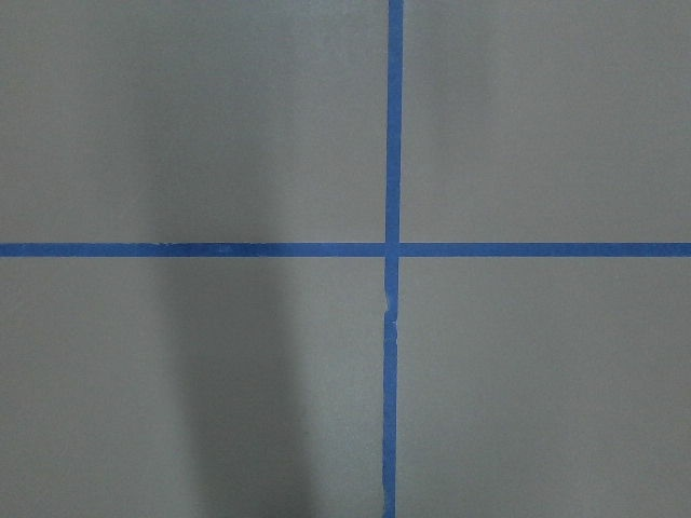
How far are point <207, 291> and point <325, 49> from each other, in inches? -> approximately 7.5 in
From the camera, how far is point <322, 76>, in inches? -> approximately 13.6 in
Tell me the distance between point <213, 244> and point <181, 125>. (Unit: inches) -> approximately 3.4 in
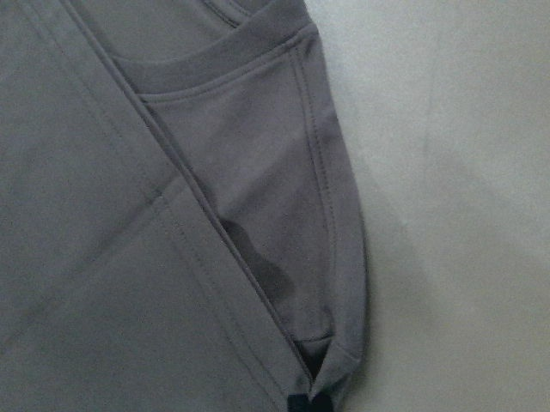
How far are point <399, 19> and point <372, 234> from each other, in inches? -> approximately 3.6 in
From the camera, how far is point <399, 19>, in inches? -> approximately 6.7 in
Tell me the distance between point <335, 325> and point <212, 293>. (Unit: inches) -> approximately 2.2 in
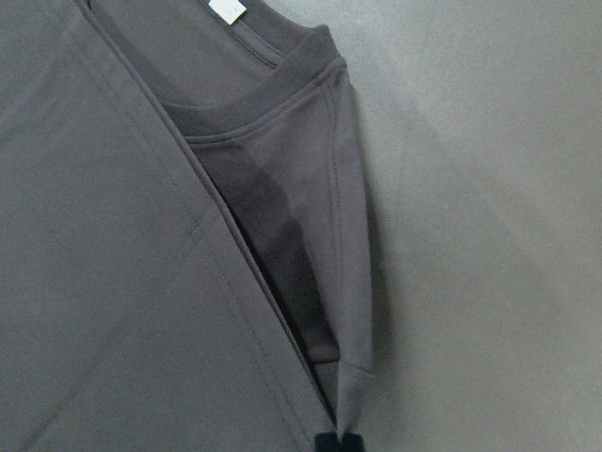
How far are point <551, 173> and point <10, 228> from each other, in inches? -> approximately 11.7 in
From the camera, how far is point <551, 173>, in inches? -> approximately 7.5 in
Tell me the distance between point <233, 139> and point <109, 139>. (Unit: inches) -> approximately 3.1 in
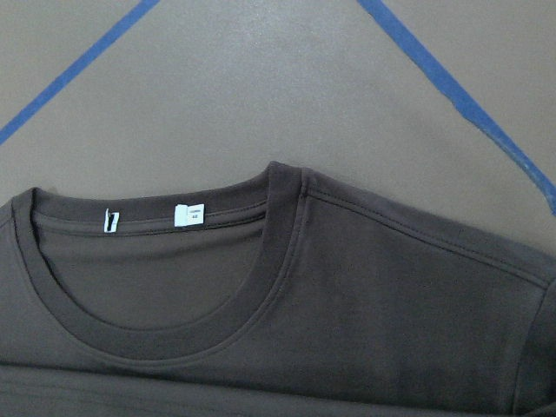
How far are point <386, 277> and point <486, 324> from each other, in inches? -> approximately 2.1 in
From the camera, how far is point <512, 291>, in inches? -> approximately 7.8 in
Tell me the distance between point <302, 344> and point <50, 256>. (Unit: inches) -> approximately 7.0 in
